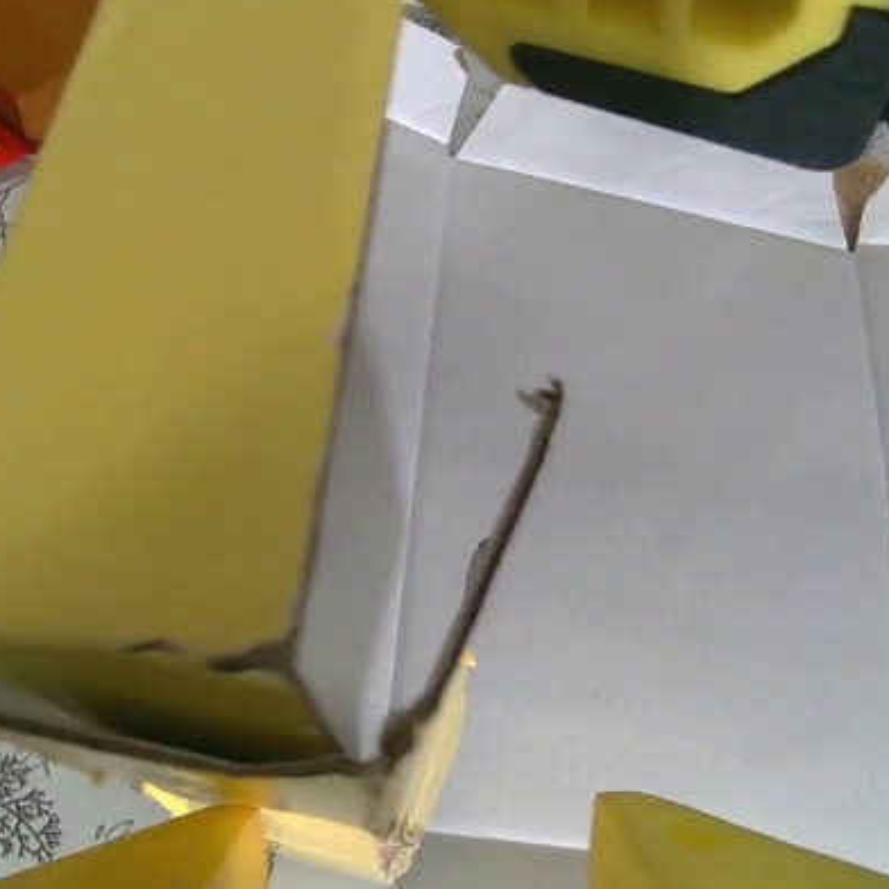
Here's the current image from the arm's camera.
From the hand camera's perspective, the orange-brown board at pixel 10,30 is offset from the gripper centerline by 8.7 centimeters up.
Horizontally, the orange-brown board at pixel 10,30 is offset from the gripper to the left.
